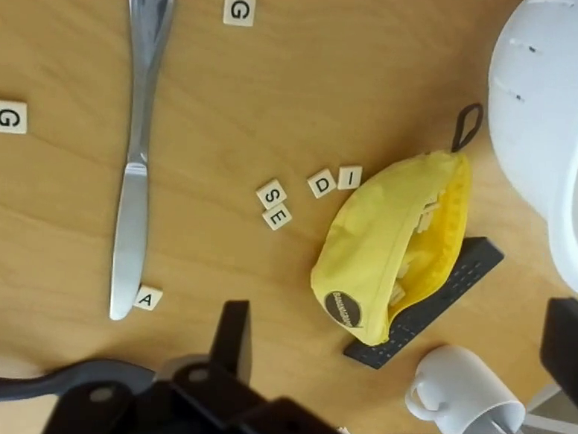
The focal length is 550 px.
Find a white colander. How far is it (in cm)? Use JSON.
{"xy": [532, 112], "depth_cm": 32.5}
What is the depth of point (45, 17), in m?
0.302
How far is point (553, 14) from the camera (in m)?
0.325
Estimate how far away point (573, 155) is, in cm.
29.1
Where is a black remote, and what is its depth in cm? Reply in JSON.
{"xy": [477, 257], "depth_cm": 51.9}
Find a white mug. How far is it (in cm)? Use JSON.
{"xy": [465, 389], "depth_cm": 55.6}
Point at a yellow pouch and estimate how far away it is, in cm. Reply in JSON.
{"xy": [376, 233], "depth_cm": 42.8}
